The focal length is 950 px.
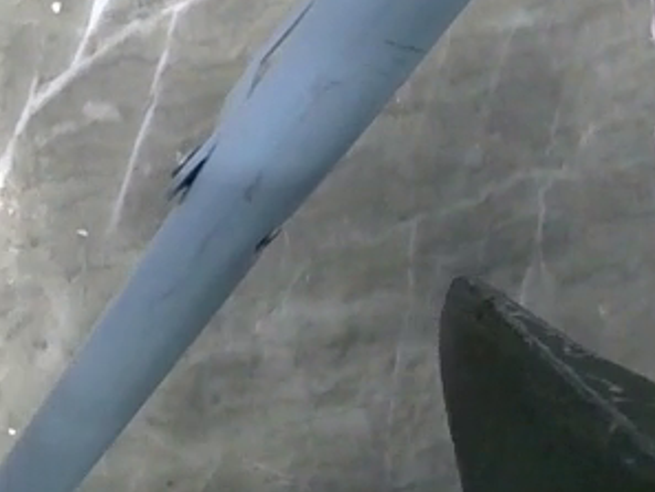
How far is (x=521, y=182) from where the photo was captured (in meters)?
0.248

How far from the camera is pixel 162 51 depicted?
23.6 centimetres

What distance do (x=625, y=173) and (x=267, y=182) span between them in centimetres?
16.3

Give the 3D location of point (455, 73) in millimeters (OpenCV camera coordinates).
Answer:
(32, -44, 247)

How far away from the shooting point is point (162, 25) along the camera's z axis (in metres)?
0.236

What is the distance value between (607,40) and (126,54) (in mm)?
125

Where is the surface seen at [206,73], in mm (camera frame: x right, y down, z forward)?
(-31, -44, 237)

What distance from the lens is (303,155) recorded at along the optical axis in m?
0.109

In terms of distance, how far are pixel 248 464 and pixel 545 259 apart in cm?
9.0

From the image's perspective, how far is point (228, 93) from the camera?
0.780 feet

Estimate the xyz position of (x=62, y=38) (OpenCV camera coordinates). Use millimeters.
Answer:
(-67, -52, 232)

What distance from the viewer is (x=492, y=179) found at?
246mm

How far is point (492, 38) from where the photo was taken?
249 mm

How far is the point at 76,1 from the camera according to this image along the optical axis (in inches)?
9.19

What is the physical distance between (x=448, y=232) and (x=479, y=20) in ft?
0.184

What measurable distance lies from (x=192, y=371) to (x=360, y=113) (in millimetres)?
139

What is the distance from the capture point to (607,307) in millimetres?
249

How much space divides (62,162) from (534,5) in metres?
0.129
